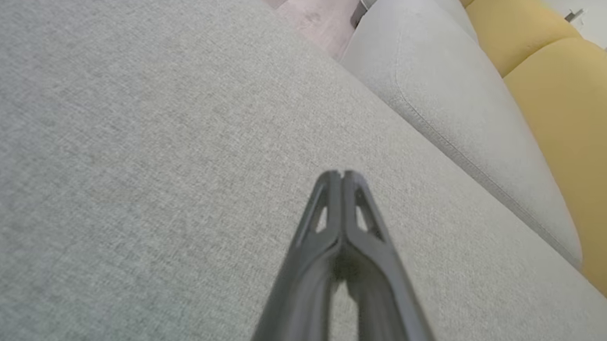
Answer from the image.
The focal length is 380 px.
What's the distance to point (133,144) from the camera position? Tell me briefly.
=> It's roughly 173 mm from the lens.
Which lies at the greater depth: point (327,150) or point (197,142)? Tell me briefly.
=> Point (327,150) is farther.
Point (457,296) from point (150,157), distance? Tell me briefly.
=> roughly 204 mm
